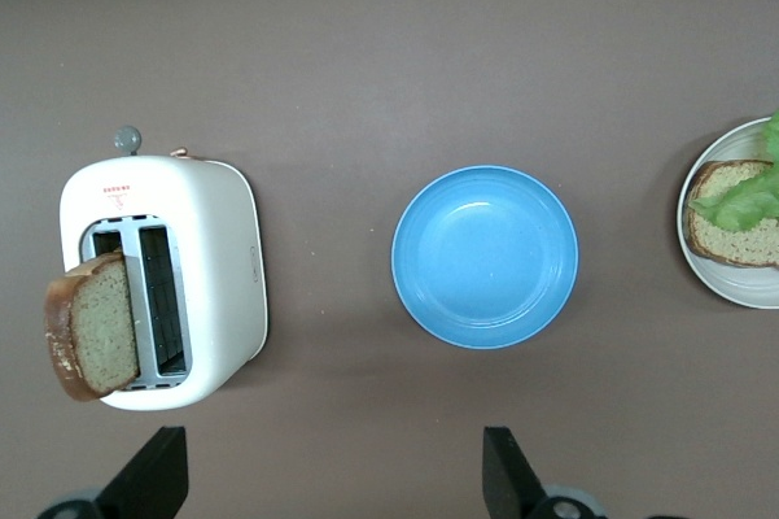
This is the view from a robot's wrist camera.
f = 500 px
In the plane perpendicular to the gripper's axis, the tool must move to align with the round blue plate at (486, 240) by 13.9 cm to the right and 3.5 cm up.
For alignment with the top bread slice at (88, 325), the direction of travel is left.
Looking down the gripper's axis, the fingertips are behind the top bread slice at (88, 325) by 20.9 cm.
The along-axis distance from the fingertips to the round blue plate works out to 39.1 cm.
